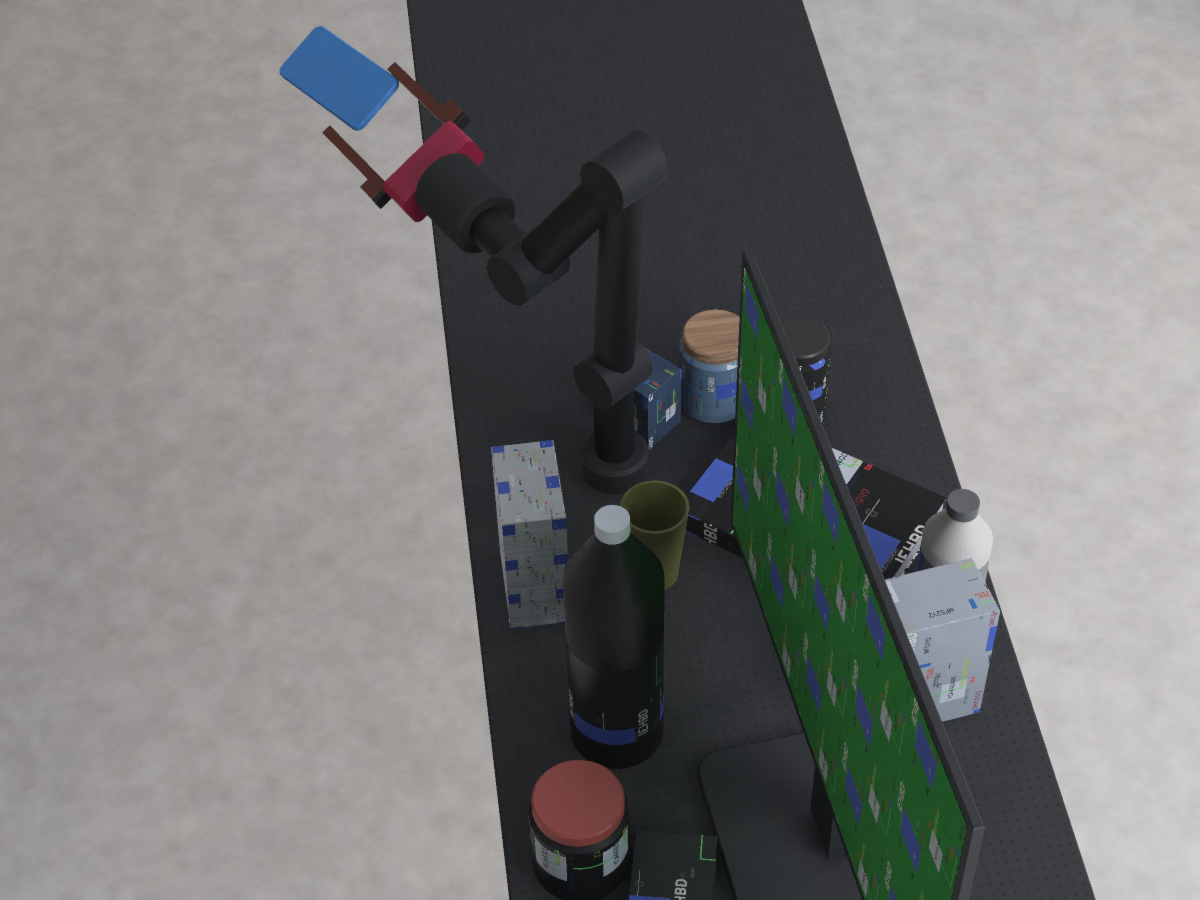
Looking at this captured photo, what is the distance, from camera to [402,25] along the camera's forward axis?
13.789 ft

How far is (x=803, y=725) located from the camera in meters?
1.817

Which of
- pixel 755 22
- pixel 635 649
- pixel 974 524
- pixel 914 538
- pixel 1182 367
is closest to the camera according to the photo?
pixel 635 649

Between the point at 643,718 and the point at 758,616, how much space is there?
216mm

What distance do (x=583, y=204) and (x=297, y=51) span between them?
0.474m

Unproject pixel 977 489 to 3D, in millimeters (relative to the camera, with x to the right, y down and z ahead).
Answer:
(608, 64, 3355)

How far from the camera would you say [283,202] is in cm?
385.1

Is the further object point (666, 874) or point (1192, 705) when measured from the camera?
point (1192, 705)

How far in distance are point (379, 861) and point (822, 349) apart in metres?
1.172

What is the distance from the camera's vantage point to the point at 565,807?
5.877 feet

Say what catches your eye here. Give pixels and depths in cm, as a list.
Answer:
- jar (709, 365): 216.6 cm

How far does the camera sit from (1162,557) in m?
3.255

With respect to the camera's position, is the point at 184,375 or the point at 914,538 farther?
the point at 184,375

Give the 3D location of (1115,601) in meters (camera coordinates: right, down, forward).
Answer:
(0.791, 0.232, 3.199)

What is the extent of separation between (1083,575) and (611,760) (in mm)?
1499

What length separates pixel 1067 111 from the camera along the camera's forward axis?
156.82 inches

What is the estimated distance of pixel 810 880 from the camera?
185.0cm

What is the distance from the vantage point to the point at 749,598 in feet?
6.805
